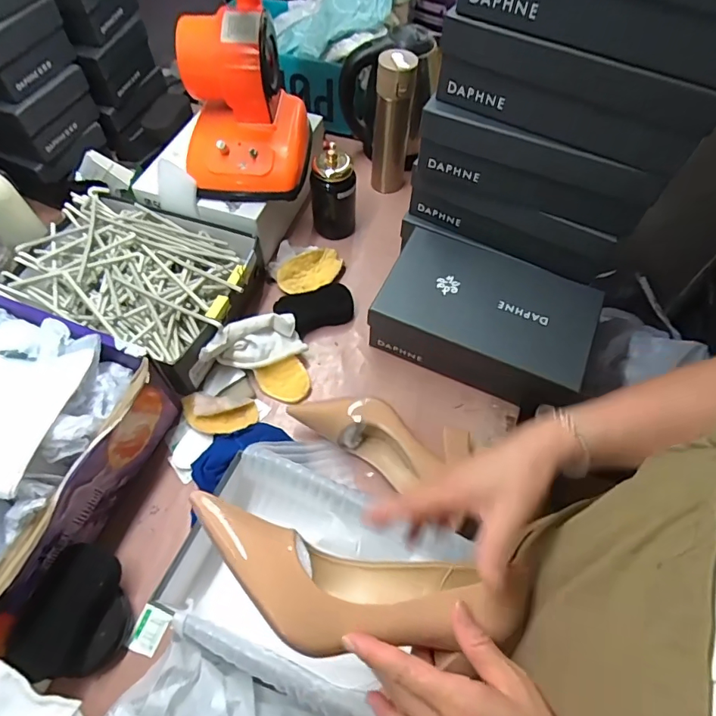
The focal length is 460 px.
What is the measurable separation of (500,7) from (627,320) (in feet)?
2.06

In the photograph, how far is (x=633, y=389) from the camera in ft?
1.26

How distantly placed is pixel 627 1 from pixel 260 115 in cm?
48.7

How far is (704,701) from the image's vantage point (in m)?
0.20

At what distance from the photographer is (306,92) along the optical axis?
954mm

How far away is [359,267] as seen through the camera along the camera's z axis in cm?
82.6

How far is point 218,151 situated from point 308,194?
175 mm

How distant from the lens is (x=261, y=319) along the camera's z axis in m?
0.68

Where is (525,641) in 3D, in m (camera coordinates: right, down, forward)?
(0.120, 0.203, 0.333)

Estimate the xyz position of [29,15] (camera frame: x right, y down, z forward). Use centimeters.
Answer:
(-50.5, -52.7, 71.4)

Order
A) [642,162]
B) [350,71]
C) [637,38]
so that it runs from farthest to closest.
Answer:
[350,71] > [642,162] > [637,38]

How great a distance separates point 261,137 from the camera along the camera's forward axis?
2.345ft

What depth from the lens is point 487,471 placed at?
0.36 metres

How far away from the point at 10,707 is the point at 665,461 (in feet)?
1.90

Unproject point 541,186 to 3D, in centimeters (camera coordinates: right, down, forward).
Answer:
(23.2, -21.7, 58.7)

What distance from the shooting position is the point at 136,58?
0.92m

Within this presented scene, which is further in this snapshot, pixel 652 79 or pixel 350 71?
pixel 350 71

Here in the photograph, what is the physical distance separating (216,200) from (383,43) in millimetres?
396

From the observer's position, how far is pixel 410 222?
2.454ft

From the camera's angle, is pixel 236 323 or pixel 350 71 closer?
pixel 236 323

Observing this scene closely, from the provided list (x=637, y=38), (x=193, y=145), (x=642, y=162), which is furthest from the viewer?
(x=193, y=145)

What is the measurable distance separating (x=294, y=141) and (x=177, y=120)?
37.6 centimetres
